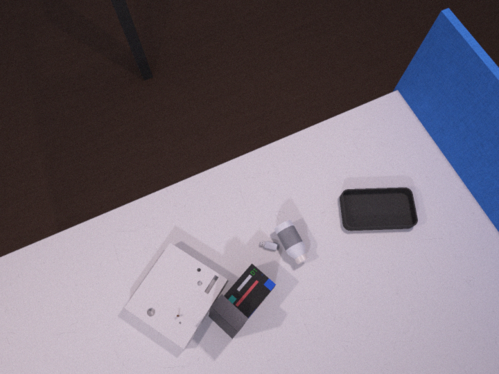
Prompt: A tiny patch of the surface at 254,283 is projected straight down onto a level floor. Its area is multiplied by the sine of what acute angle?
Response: 90 degrees

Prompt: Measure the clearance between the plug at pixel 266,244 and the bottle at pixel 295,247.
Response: 1.2cm

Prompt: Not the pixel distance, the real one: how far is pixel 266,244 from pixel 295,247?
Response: 7.8cm

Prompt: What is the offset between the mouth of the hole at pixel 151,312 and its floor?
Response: 1.2cm

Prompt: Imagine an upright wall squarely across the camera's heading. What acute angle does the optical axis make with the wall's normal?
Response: 69 degrees

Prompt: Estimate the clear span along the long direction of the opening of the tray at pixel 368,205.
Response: 17.5cm

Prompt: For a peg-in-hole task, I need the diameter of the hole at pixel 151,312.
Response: 1.9cm

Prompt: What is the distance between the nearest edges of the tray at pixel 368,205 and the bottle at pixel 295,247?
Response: 11.7cm

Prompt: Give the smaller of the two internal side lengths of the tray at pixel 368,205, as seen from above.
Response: 9.6cm

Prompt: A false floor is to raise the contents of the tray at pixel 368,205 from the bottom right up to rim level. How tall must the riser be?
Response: 2.2cm

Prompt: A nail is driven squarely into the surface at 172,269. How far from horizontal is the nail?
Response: 90 degrees

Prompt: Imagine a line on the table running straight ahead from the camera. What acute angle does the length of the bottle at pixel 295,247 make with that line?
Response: 28 degrees

